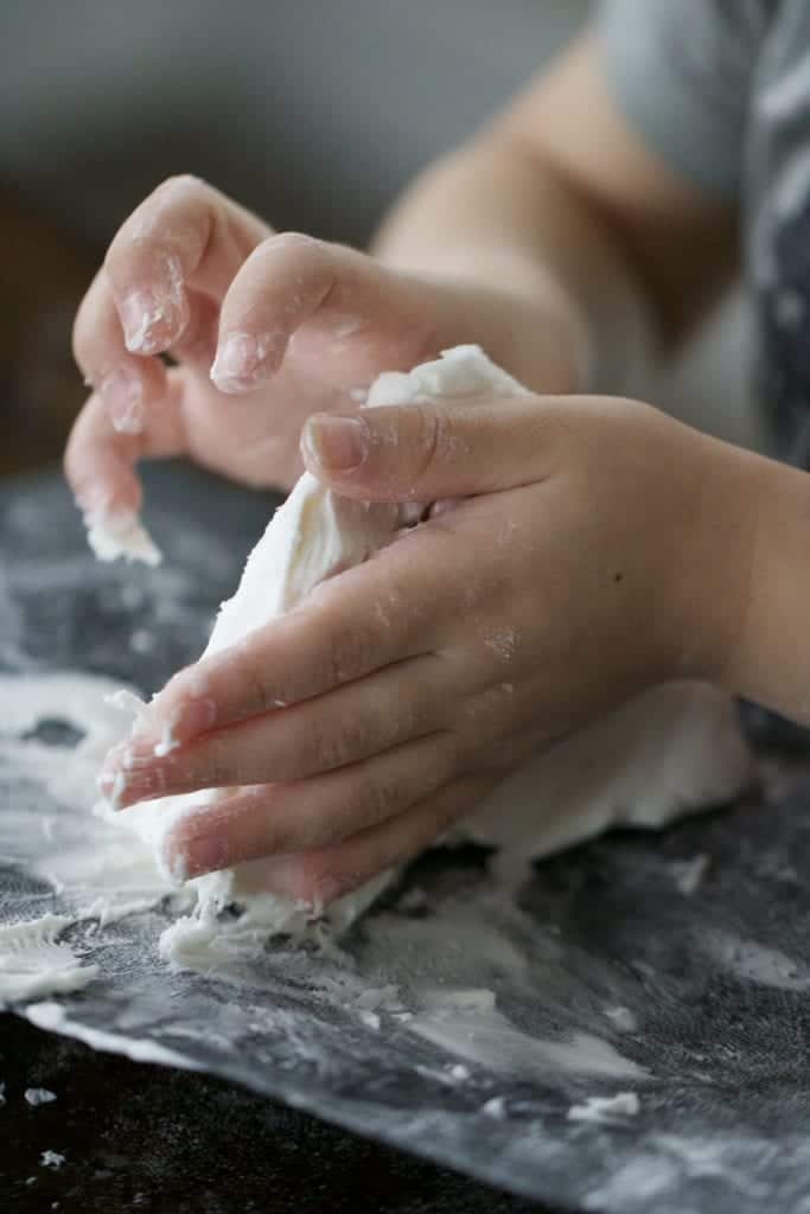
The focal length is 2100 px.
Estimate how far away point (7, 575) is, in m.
0.588
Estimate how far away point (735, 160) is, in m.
0.717
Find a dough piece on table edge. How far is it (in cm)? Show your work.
Pixel: (535, 798)
Edges: (209, 652), (744, 783)
Apparent size = √((744 − 209)² + (783 − 652)²) = 551 px
Physical size ≈ 12.5 cm
Distance from the camera = focal length × physical size ÷ apparent size = 2100 × 12.5 ÷ 551 = 47.6 cm
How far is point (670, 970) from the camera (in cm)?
43.8
